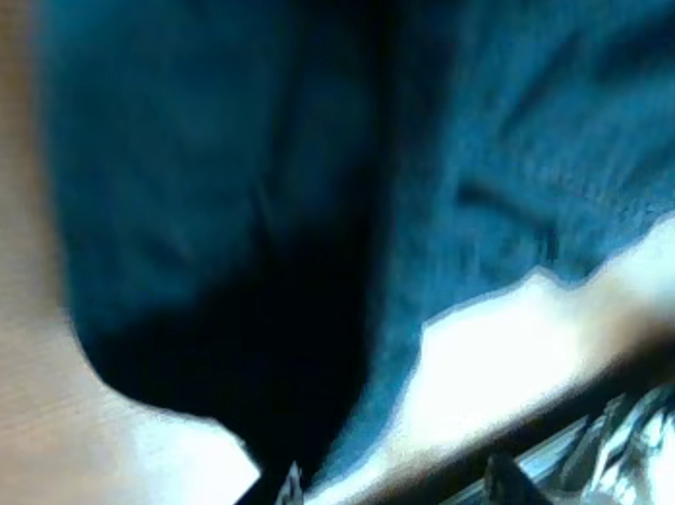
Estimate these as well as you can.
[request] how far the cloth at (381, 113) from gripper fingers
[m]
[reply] Close to 0.085m.
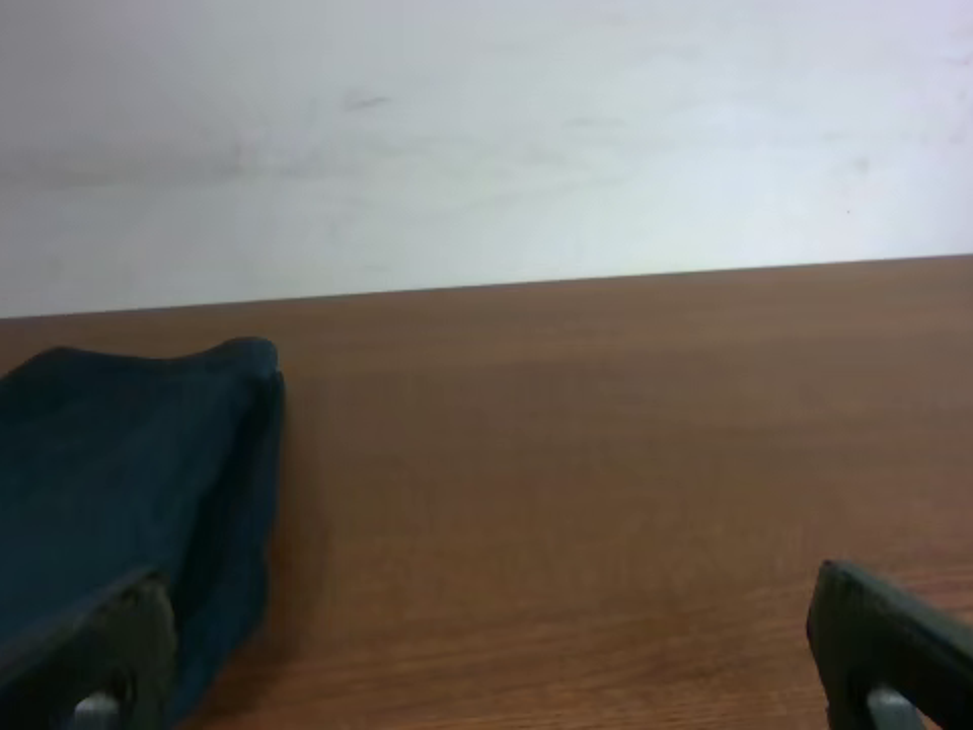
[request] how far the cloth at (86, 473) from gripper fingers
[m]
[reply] Close to 0.278m.
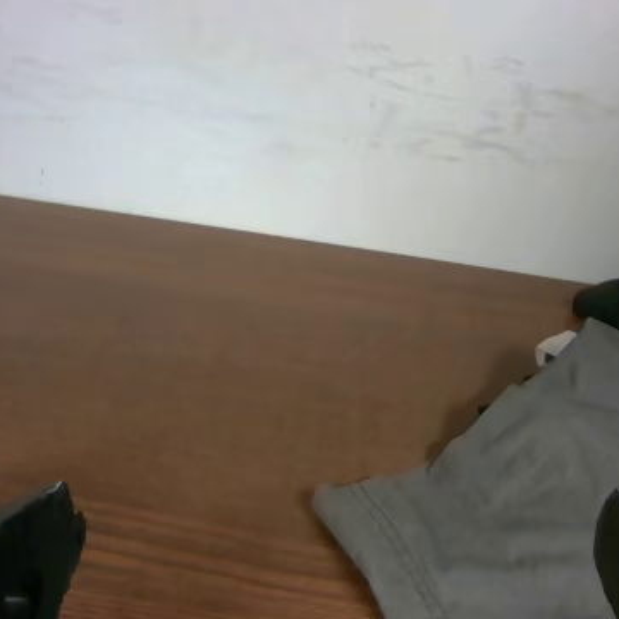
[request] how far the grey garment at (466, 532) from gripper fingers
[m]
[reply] Close to 0.221m.
